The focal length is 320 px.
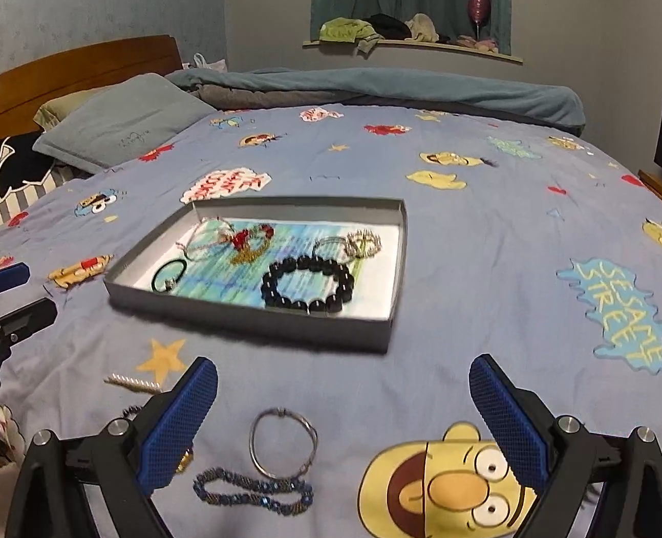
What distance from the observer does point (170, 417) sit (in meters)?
0.070

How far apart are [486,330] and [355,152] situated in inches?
19.78

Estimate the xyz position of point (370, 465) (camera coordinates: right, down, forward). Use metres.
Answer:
(0.023, 0.116, 0.158)

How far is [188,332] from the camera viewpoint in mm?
252

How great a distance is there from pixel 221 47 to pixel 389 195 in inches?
95.84

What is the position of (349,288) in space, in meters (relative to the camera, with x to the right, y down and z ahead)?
(0.016, 0.017, 0.268)

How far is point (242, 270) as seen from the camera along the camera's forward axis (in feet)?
1.059

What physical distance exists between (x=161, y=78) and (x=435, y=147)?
1227mm

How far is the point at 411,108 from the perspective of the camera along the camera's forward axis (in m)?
1.069

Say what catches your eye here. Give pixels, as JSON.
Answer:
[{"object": "spiky gold ring", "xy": [363, 244]}]

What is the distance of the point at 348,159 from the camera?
59.0 centimetres

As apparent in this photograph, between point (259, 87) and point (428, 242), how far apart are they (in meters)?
1.178

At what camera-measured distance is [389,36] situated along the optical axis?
1831mm

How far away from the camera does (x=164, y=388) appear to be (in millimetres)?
214

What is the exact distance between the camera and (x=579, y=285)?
0.821ft

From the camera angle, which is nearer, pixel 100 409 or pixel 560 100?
pixel 100 409

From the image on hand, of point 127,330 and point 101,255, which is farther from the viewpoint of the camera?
point 101,255

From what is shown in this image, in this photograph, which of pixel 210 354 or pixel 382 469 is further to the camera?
pixel 210 354
